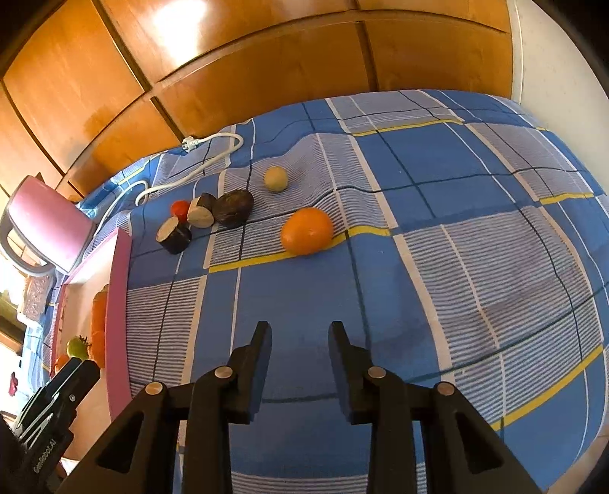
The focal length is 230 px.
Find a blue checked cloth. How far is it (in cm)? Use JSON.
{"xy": [437, 236], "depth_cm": 15.1}
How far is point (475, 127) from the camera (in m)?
0.202
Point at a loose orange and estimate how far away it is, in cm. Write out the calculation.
Location: (306, 231)
Edge pixels: (279, 238), (333, 223)
Apparent size = sqrt((333 - 279)^2 + (238 - 223)^2) = 56 px
True size ≈ 4.0 cm
Depth = focal length * true size / apparent size = 230 * 4.0 / 56 = 16.4 cm
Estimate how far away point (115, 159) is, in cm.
37.2
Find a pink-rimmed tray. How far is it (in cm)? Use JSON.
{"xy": [118, 304], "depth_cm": 19.6}
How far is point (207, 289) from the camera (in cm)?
18.9
